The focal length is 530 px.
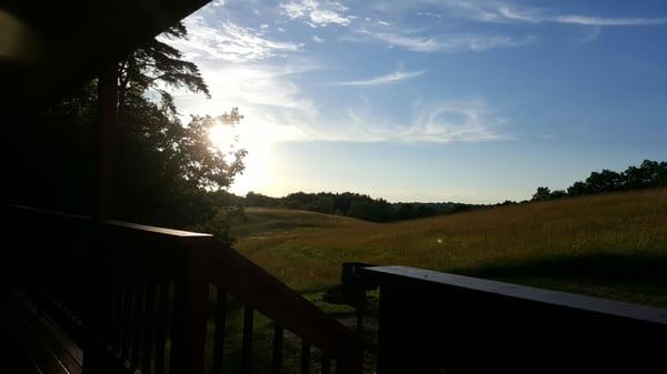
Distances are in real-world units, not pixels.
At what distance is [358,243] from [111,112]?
24379 mm

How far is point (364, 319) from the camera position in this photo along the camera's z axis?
9.84m

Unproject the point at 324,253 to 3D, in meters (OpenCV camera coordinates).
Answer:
(-0.48, 3.35, 26.56)

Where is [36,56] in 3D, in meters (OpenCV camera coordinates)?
(-2.51, -1.11, 4.46)

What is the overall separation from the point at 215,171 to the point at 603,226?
653 inches

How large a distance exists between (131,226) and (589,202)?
3029cm

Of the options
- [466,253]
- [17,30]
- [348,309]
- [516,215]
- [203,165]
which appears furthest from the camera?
[516,215]

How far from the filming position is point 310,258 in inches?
985

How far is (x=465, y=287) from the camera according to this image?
4.63ft

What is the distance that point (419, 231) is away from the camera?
97.2ft

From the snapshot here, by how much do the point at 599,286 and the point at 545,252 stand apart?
225 inches

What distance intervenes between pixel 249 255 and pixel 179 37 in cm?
1144

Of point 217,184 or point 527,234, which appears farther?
point 527,234

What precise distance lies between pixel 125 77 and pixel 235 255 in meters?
16.8

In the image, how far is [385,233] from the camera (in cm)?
3120

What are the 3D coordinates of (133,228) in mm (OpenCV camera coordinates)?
(-1048, 216, 2773)

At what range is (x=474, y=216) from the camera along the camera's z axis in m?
32.0

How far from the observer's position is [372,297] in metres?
12.1

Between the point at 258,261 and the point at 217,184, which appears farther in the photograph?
the point at 258,261

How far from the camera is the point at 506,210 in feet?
105

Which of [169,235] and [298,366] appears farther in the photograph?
[298,366]

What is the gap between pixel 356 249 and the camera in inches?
1034

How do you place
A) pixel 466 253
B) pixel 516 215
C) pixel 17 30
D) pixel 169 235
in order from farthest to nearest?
pixel 516 215 > pixel 466 253 > pixel 17 30 > pixel 169 235
